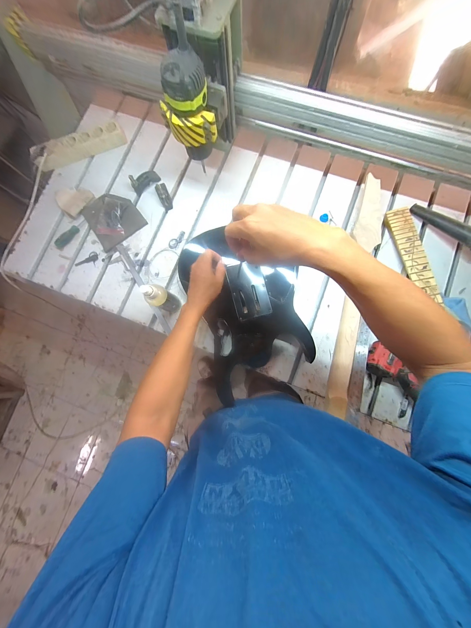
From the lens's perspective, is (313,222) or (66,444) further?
(66,444)

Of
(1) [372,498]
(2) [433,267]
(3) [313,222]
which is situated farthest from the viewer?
(2) [433,267]

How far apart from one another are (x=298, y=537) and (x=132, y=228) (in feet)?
2.42

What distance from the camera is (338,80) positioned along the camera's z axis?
0.66 metres

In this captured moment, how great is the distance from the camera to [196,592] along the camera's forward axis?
0.496ft

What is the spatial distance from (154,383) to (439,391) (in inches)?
14.84

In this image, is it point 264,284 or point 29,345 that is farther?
point 29,345

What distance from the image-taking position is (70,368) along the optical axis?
140.9 centimetres

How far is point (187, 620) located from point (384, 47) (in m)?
1.39

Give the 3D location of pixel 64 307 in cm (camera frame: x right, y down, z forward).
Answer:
(-109.9, -4.4, 138.9)

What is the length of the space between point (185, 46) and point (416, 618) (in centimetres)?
69.5

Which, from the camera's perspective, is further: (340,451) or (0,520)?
(0,520)

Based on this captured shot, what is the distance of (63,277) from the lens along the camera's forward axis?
2.130 feet

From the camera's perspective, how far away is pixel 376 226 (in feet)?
1.91

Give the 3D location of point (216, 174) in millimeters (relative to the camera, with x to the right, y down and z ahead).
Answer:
(-60, -436, 673)

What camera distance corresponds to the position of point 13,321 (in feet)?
4.82

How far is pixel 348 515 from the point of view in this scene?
7.44 inches

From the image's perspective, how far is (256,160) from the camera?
2.206 feet

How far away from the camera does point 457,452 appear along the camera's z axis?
200mm

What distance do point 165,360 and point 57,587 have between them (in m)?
0.24

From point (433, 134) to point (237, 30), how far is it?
0.42 m

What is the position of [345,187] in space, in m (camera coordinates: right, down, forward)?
(0.330, -0.379, 0.646)

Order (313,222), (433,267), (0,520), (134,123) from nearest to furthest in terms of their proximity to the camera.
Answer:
(313,222), (433,267), (134,123), (0,520)
